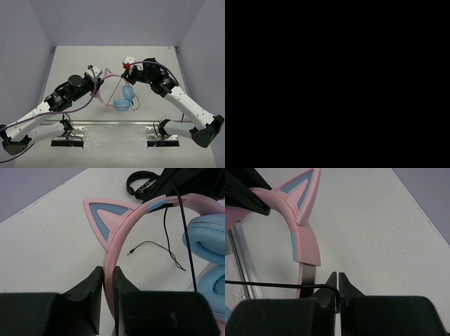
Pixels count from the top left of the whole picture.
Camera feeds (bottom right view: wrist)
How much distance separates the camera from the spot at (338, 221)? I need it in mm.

520mm

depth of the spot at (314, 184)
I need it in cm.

11.1cm

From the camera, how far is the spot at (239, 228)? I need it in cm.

45.7cm

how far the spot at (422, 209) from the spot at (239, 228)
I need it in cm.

72.3cm

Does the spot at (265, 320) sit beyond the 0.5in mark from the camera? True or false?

true

